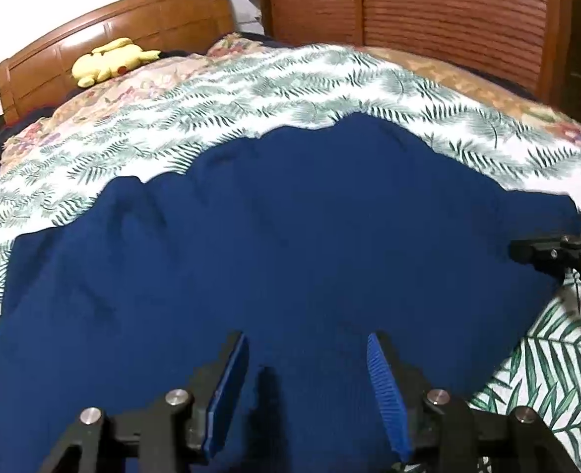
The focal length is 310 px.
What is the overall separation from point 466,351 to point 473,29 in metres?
0.803

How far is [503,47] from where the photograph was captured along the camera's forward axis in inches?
19.13

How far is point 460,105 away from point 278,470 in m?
0.528

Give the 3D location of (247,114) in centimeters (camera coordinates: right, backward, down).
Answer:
(-7.4, -48.7, -20.8)

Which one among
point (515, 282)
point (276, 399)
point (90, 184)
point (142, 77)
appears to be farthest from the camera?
point (142, 77)

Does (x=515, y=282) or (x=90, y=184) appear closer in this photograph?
(x=515, y=282)

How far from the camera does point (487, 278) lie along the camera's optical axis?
0.145 metres

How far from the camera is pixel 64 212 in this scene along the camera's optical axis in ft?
1.155

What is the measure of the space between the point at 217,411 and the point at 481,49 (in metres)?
0.855

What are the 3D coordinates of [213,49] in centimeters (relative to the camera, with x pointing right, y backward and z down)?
(-40.6, -133.1, -96.7)

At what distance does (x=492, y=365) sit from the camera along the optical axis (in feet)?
0.409

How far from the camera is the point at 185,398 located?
69 millimetres

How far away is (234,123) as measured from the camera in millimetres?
467

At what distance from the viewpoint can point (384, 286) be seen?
151 millimetres

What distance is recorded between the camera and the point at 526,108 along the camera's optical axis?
38.3 cm

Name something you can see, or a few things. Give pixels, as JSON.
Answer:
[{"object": "blue garment", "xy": [262, 253]}]

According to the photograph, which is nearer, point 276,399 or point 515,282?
point 276,399

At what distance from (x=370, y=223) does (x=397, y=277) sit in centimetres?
5.9
